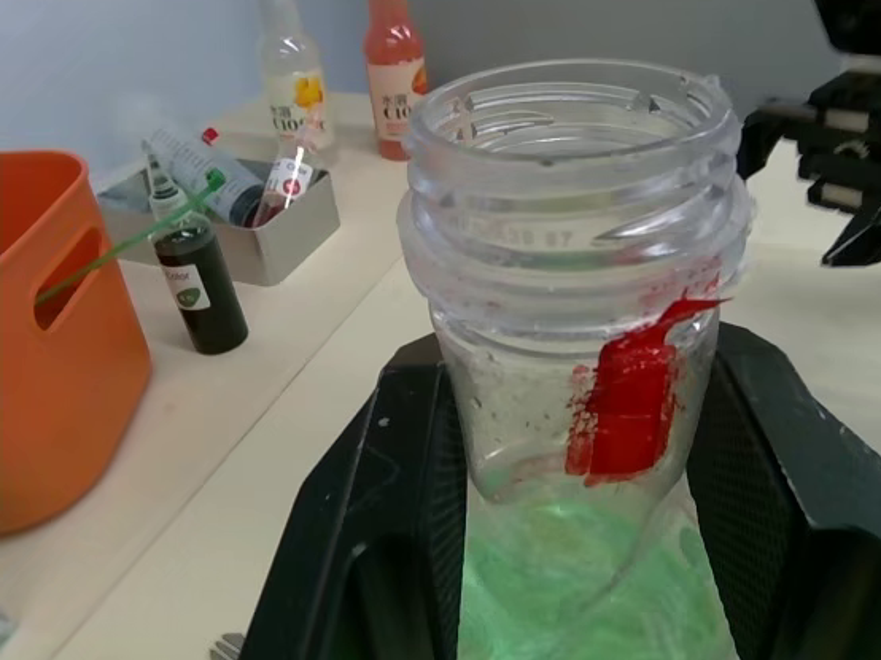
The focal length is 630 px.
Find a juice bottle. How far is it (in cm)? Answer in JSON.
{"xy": [393, 50], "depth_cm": 63.0}
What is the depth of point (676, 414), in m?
0.071
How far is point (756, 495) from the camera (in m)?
0.063
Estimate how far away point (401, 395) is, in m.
0.072
